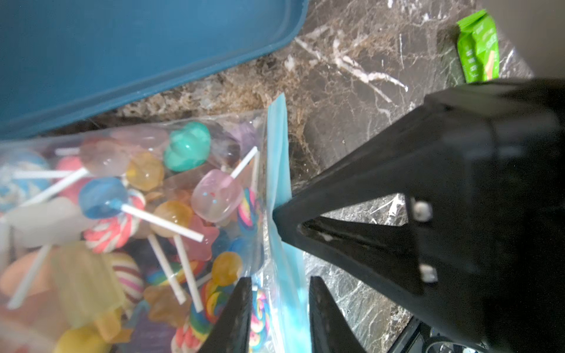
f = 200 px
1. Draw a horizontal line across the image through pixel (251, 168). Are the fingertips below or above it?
below
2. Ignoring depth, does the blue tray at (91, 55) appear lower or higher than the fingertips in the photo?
higher
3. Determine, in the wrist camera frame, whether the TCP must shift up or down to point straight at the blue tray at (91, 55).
up
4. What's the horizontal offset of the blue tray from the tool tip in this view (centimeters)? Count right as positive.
-7.9
